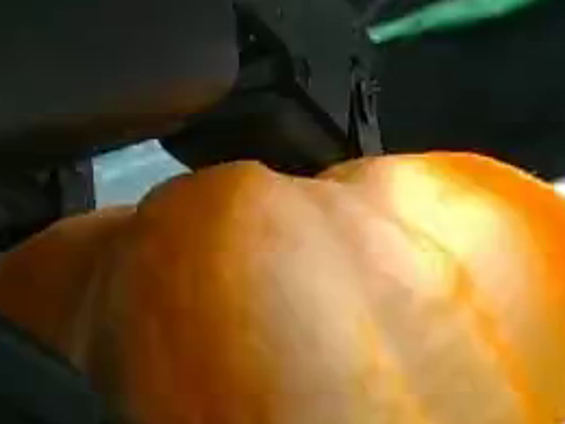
Please give distance of the point at <424, 107> from the point at <535, 98>. I need it in m. No need to be exact. Just the number. Answer: 0.10
Please give distance of the point at <487, 55> from the point at <279, 351>. I need it in m. No need to be exact. Just the number. Answer: 0.70
the point at <487, 55> vs the point at <279, 351>, which is further away Answer: point at <487, 55>
please estimate depth for the point at <424, 107>
I need it in m. No need to be exact. Just the number. Answer: 0.77
